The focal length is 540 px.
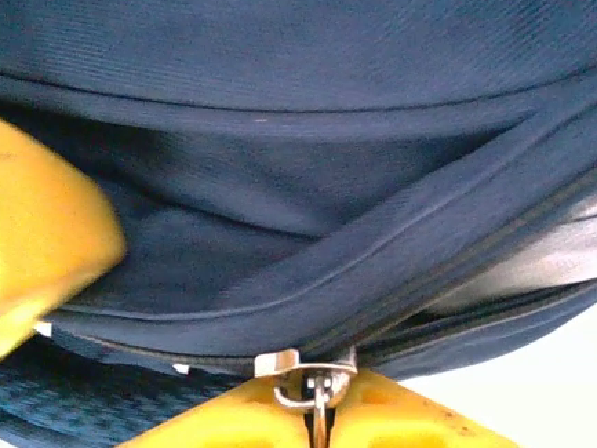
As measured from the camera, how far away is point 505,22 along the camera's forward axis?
0.08 m

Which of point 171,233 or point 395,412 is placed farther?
point 171,233

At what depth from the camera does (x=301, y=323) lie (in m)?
0.09

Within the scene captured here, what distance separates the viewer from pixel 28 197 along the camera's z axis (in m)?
0.08

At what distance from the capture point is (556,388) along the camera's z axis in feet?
0.52

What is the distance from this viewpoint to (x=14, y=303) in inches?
2.94

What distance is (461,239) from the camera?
0.08 metres

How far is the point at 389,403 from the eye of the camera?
0.257 ft

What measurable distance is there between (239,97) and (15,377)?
0.09 m

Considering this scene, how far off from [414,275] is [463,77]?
1.23 inches

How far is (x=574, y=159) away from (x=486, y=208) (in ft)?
0.05

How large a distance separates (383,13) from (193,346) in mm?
64

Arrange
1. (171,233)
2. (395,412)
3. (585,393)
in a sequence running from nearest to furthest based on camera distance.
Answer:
(395,412) < (171,233) < (585,393)

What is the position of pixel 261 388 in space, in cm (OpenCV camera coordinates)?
(-0.6, 2.5, 8.4)

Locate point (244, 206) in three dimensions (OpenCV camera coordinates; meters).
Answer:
(-0.010, -0.003, 0.102)

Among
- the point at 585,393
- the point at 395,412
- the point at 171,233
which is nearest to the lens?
the point at 395,412

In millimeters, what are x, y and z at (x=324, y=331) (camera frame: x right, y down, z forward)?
(4, 18, 90)

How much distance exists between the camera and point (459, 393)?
0.17 metres

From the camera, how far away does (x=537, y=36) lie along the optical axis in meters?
0.08

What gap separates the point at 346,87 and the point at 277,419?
1.97 inches

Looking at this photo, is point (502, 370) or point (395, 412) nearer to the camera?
point (395, 412)

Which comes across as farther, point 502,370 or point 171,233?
point 502,370
